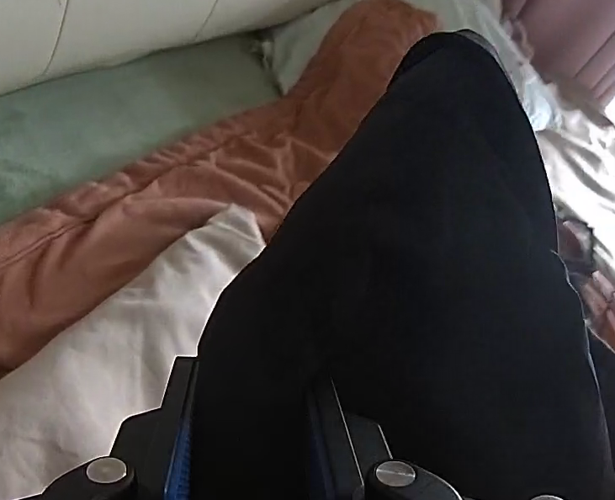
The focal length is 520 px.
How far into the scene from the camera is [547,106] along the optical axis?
91.8cm

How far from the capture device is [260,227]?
0.479 meters

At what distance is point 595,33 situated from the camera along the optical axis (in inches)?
49.32

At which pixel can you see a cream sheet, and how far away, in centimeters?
[42,395], 23.4 centimeters

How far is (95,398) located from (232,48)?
0.580 m

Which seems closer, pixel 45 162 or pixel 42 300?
pixel 42 300

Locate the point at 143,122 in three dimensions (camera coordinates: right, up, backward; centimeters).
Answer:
(-16.5, 13.0, -49.4)

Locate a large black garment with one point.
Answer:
[437, 243]

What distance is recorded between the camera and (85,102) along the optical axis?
45.6cm

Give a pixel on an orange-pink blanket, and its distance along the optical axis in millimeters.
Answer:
[8,294], 297 millimeters

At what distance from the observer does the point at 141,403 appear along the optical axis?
0.870ft

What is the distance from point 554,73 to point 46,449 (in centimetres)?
155.0

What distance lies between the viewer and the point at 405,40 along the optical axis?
738 millimetres

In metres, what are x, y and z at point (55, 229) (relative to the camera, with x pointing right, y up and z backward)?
(-0.187, 0.015, -0.351)

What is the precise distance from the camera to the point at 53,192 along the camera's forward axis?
380mm

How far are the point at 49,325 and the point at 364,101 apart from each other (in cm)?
50.9

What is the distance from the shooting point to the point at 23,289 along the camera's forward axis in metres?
0.307

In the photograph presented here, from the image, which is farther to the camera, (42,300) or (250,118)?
(250,118)
